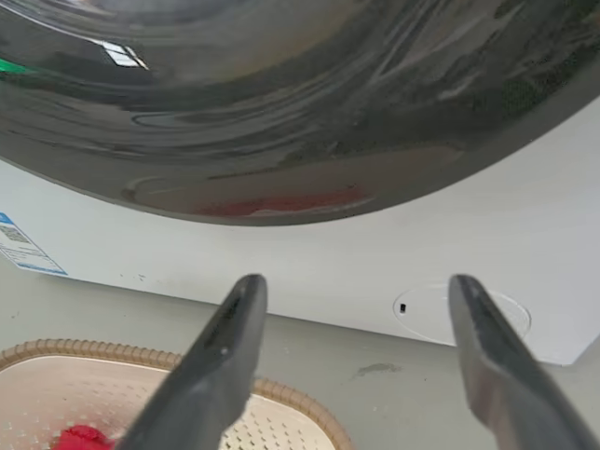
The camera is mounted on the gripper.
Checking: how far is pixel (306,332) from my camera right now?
19.7 inches.

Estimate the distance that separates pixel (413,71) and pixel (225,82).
3.9 inches.

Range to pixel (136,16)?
10.3 inches.

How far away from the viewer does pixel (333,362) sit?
18.6 inches.

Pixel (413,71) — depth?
7.4 inches.

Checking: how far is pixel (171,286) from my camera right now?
19.8 inches.

